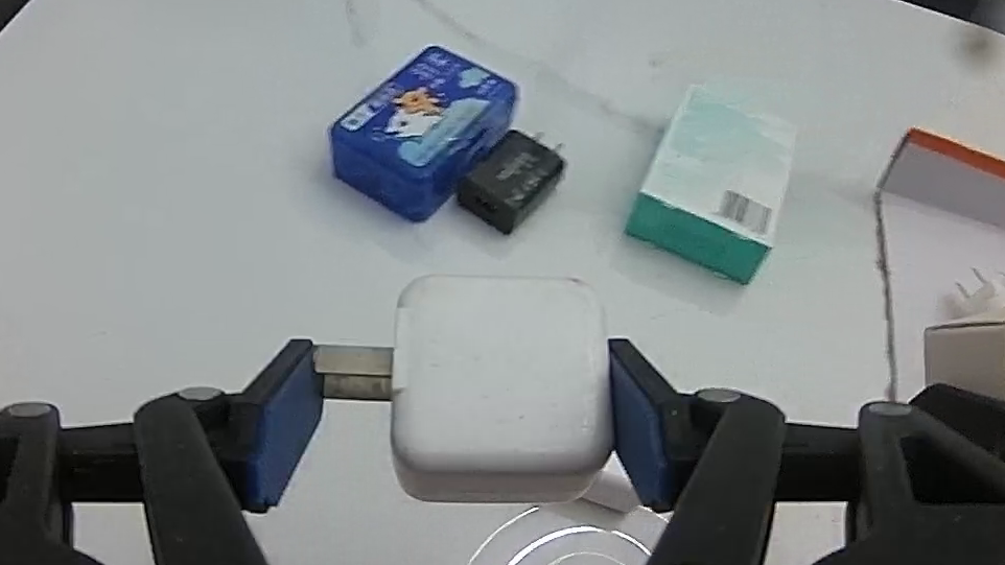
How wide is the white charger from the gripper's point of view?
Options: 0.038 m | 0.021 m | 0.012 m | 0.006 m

0.038 m

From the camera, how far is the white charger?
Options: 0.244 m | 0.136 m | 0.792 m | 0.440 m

0.136 m

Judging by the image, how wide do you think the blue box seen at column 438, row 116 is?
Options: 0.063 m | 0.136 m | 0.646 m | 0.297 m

0.063 m

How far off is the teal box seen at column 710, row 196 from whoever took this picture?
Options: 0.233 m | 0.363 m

0.363 m

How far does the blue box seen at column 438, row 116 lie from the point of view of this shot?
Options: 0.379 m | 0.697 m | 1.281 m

0.379 m

